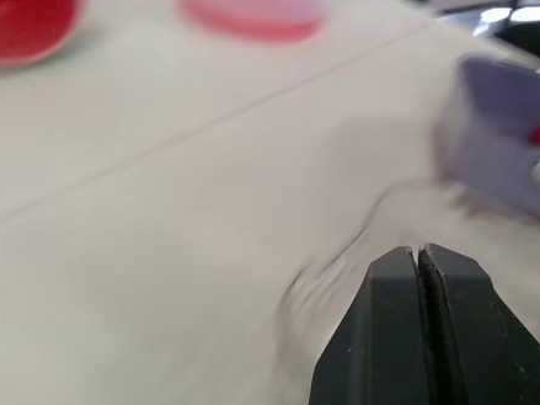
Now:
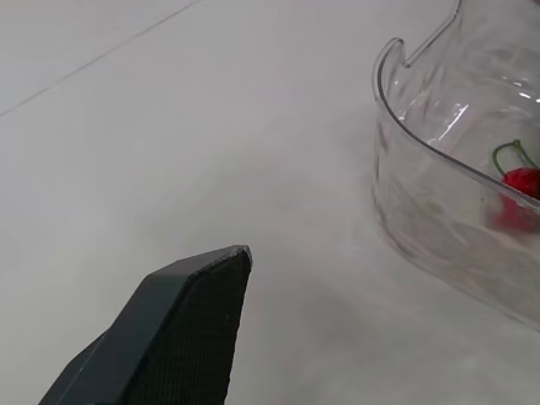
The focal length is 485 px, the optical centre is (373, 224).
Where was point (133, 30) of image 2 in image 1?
[72, 179]
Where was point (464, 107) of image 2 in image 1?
hidden
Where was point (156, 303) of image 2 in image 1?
on the gripper
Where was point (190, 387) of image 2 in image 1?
on the gripper
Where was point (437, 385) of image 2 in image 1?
out of view
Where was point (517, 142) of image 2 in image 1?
hidden
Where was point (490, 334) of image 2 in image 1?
out of view
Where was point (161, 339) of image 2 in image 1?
on the gripper
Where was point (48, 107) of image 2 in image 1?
out of view
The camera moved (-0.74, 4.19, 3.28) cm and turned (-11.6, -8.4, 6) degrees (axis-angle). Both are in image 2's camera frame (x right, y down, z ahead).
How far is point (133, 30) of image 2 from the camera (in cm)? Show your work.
Same point in image 1: (72, 179)
Lens distortion: small
Without the rotation = (72, 179) rotated by (11.6, 8.4, -6) degrees = (147, 112)
Parallax in y = 112 - 30 = 82 px
Pixels from centre = 112 - 224 = -112 px
Depth = (focal length * move down - pixels from centre * move ahead) / parallax = (485 * 4.19 - (-112) * 3.28) / 82 = (2032.15 - (-367.36)) / 82 = 2399.51 / 82 = 29.3 cm
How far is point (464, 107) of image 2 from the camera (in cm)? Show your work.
Same point in image 1: hidden, so can't triangulate
Depth by eye ≈ 25.8 cm
